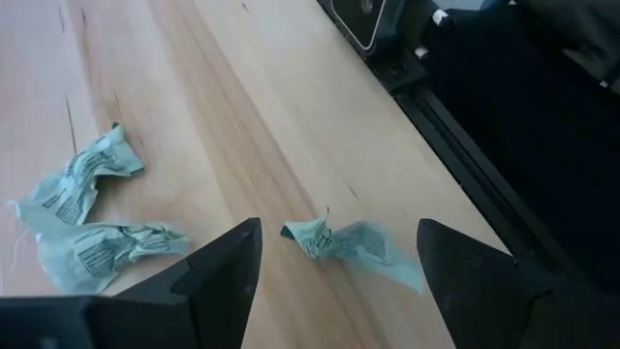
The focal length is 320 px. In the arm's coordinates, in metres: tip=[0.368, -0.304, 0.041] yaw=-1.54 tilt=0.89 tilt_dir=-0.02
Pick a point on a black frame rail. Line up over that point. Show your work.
Black frame rail: at (451, 132)
Where the gripper would land: (336, 248)
Error right in the image ≈ 0.060 m
Error up in the image ≈ 0.058 m
Image right, in the arm's axes = (cos(yaw), sin(yaw)) = (cos(-1.54), sin(-1.54)) = (0.031, -1.000)
Image up, in the arm's axes = (-sin(yaw), cos(yaw)) = (1.000, 0.031)
Move = error right × image right + error up × image up = 0.060 × (0.031, -1.000) + 0.058 × (1.000, 0.031) = (0.060, -0.058) m
New position = tip + move = (0.368, -0.304) + (0.060, -0.058) = (0.428, -0.362) m
Length of the move = √(0.060² + (-0.058)²) = 0.083 m
Lined up to begin with (within 0.02 m)? 0.083 ≥ 0.02, so no
